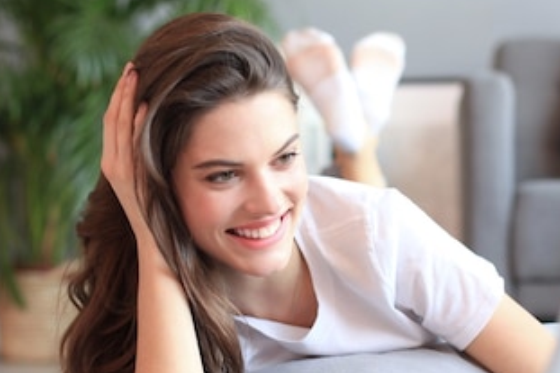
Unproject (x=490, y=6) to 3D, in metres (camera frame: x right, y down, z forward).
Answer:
(0.61, -0.52, 4.30)

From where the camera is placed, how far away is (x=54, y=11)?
4.10 m

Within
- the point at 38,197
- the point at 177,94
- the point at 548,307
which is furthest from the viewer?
the point at 38,197

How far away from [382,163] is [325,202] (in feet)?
7.13

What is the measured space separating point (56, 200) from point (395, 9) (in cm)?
112

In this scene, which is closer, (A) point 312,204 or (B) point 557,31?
(A) point 312,204

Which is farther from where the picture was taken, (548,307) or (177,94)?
(548,307)

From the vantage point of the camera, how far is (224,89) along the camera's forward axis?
4.87ft

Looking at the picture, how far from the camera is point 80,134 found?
3923mm

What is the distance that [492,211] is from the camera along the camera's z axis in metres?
3.43

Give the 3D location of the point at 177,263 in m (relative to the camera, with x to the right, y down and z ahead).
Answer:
(-0.10, 0.08, 1.52)

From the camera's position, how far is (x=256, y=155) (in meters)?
1.47

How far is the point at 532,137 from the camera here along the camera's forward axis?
12.6 feet

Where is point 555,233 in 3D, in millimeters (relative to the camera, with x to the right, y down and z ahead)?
(629, 106, 3379)

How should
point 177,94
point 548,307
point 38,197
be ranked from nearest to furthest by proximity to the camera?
point 177,94, point 548,307, point 38,197

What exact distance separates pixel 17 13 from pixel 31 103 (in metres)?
0.25

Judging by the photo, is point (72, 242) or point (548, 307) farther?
point (72, 242)

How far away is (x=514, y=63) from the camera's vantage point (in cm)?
389

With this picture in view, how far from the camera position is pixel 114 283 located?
1641mm

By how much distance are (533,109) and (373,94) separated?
135 cm

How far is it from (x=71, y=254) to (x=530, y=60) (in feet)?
4.63

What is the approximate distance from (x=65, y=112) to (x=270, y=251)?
2.72 metres

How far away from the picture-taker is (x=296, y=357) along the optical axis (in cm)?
174
